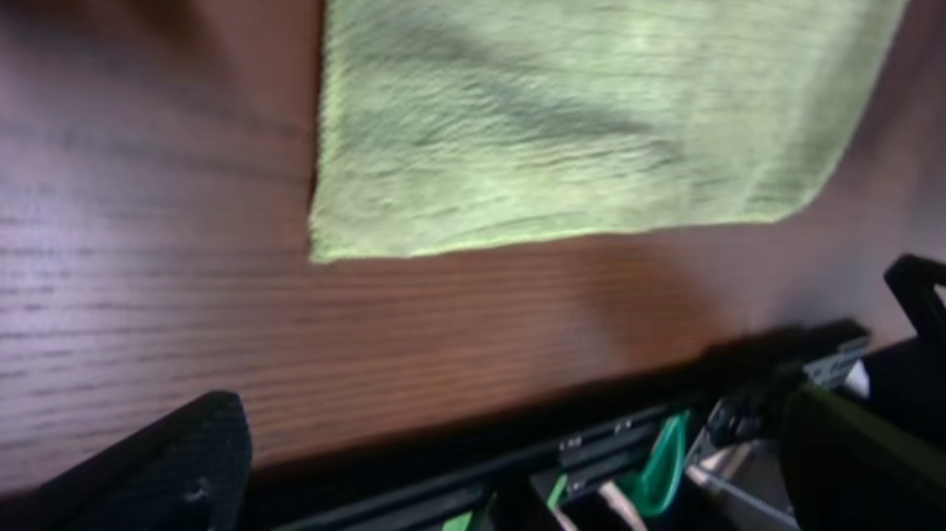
**Question:** Vertical offset of the green cloth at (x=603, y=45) w.r.t. gripper axis, gripper frame. (in millimetres) Roughly is fine. Positive means down.
**Answer:** -35

**Question:** Robot, how far forward along the tool axis is the green cloth from your fingertips (millimetres)? Roughly is fine.
**Answer:** 136

**Question:** gripper has to go right for the green cloth?
**Answer:** yes

